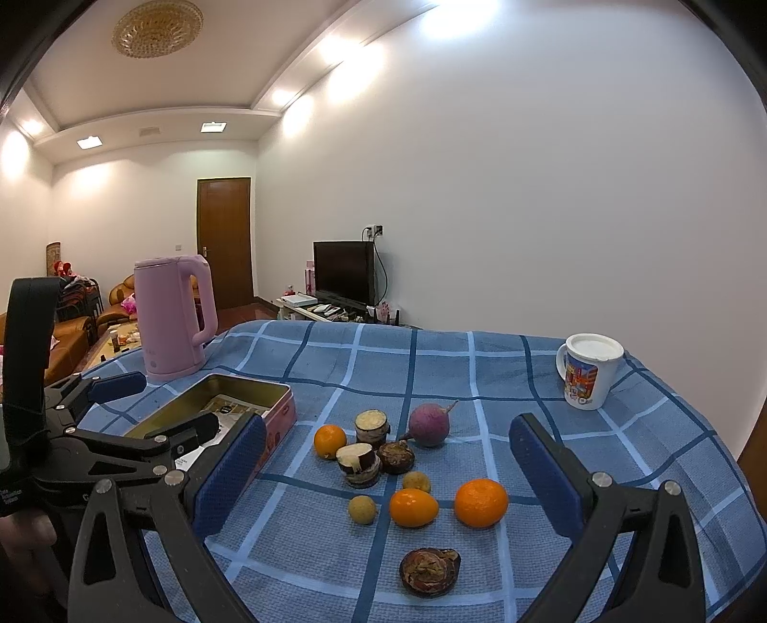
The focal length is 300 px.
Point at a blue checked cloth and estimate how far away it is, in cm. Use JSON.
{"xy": [288, 548], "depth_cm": 18.2}
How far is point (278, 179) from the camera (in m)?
3.138
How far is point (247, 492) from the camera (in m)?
0.235
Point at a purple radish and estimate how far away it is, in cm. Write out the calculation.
Location: (430, 420)
Opposite edges: (421, 445), (434, 403)
Size in the image = √((434 - 421)² + (445 - 403)²) = 44 px
Actual size ≈ 4.9 cm
Depth = focal length · actual size / size in the image = 300 · 4.9 / 44 = 33.4 cm
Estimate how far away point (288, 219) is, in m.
3.040
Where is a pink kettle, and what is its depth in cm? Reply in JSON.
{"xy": [171, 336], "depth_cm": 43.6}
